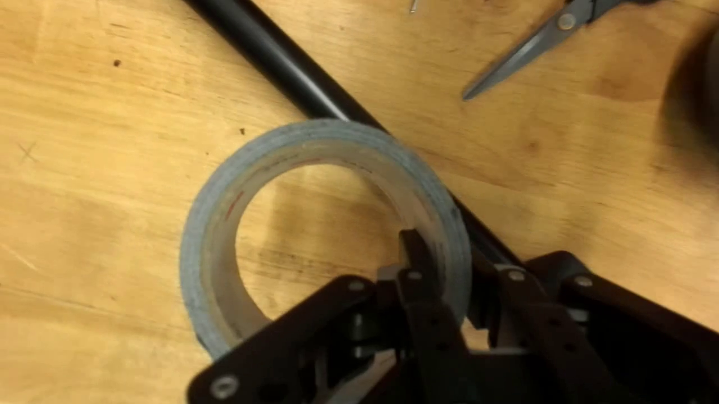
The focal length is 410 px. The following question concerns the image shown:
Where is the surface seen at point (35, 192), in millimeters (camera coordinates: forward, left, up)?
(274, 217, 8)

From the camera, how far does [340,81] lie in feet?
0.91

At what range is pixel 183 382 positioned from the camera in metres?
0.29

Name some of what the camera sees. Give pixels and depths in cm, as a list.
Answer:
- roll [205, 247]: 14.0 cm

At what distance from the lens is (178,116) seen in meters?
0.27

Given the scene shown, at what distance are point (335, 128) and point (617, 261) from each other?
253 mm

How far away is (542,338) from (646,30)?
0.29m

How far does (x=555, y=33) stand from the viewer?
0.907 feet

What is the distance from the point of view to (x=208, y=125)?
27.5 centimetres

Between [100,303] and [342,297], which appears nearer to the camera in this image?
[342,297]

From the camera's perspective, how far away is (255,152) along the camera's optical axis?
141 millimetres

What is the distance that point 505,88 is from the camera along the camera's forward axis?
0.927 feet

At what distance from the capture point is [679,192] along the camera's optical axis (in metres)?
0.29

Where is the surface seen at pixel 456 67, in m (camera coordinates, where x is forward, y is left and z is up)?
(0.280, -0.065, 0.093)

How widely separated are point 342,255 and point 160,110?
0.15m

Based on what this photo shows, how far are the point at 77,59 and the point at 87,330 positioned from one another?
0.18m

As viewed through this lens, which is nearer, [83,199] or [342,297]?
[342,297]

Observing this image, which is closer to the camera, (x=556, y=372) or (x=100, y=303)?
(x=556, y=372)
